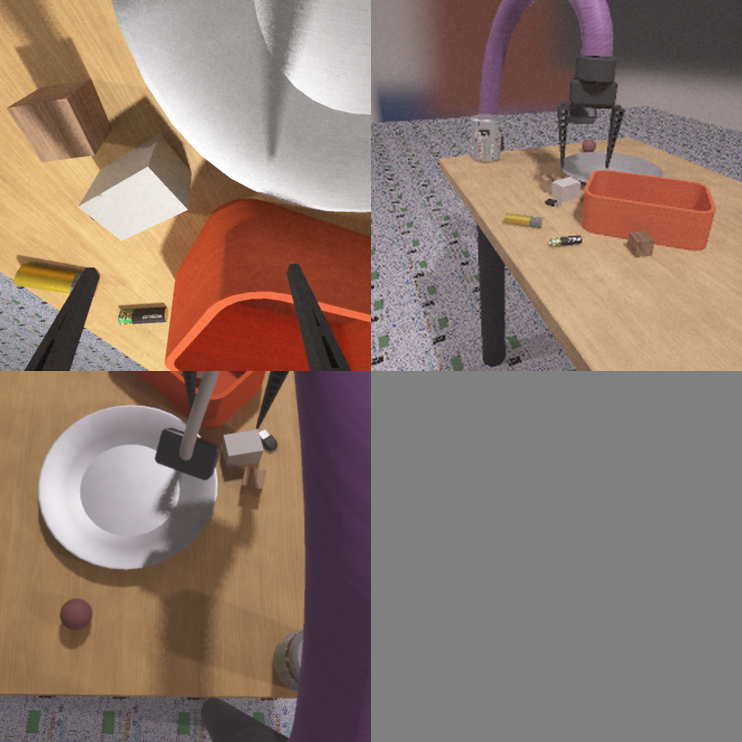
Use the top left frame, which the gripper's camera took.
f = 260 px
Between the cube at pixel [63, 120] and the bin at pixel [338, 280], which is at greater depth? Answer: the bin
Between the block at pixel [139, 189] and the battery at pixel [47, 278], which is at greater depth? Answer: the battery
Between point [263, 240] and point [285, 344], which is at greater depth? Answer: point [285, 344]
Between point [362, 157] and point [48, 322], which is at greater depth? Answer: point [48, 322]
Between point [23, 206] and point [220, 141], which is at greater depth? Answer: point [23, 206]
I want to know how far point [287, 194] is from the camera. Answer: approx. 14.2cm
